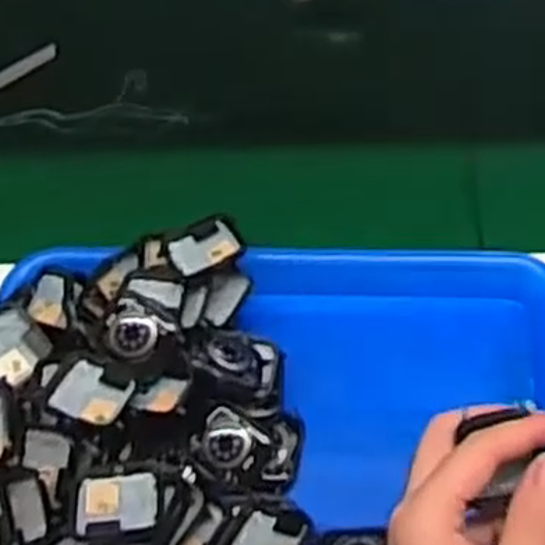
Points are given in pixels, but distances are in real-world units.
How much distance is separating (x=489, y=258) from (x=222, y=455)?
0.617 ft

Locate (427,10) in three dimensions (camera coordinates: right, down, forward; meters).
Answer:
(0.174, -0.296, 1.006)

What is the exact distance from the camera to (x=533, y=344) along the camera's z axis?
52.9 centimetres

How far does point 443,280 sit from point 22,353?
242 mm

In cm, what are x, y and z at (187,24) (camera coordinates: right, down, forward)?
(-8.9, -26.1, 96.5)

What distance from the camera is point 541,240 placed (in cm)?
70.1

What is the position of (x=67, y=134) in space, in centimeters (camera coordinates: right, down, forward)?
(-14.6, -10.1, 68.3)

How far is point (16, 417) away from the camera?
50.2cm

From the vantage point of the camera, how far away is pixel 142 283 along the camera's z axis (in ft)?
1.762

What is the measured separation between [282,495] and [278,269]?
0.125 meters

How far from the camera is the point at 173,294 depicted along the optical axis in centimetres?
53.6

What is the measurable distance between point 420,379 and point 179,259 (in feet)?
0.517

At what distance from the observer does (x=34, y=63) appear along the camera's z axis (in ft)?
2.379

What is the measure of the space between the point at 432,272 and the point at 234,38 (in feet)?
1.784

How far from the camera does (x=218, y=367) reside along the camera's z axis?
1.650 ft

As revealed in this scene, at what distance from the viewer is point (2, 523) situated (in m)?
0.488

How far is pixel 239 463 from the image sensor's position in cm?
50.3

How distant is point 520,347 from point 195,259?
0.195 metres
